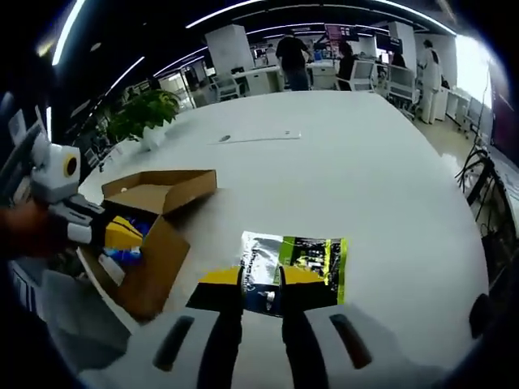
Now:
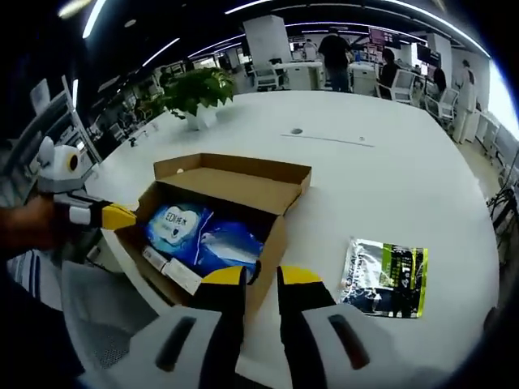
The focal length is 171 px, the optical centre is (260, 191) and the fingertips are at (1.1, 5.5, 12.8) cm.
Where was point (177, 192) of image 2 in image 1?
[118, 207]
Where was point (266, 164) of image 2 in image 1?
[182, 174]
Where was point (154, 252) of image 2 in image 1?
[104, 257]
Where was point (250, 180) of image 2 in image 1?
[162, 189]
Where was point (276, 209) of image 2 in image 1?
[162, 210]
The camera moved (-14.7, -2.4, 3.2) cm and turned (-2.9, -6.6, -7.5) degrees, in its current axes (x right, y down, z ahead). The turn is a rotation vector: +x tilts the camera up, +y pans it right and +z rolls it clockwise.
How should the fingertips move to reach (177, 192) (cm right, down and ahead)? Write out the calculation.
In image 1: (118, 207)
Lens distortion: too large to triangulate
Depth ≈ 30.6 cm
Right of the camera ≈ -16.1 cm
Down from the camera ≈ 0.1 cm
From the fingertips = (right, down, depth) - fingertips = (-16.1, 0.1, 30.6) - (1.1, 5.5, 12.8) = (-17.2, -5.4, 17.8) cm
Between the fingers? no
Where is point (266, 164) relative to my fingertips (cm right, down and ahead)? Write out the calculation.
In image 1: (182, 174)
Lens distortion: too large to triangulate
Depth ≈ 36.3 cm
Right of the camera = (x - centre x) × depth / focal length = (266 - 260) × 36.3 / 171 = 1.3 cm
Down from the camera = (y - centre y) × depth / focal length = (164 - 191) × 36.3 / 171 = -5.7 cm
From the fingertips = (right, down, depth) - fingertips = (1.3, -5.7, 36.3) - (1.1, 5.5, 12.8) = (0.2, -11.2, 23.5) cm
Between the fingers? no
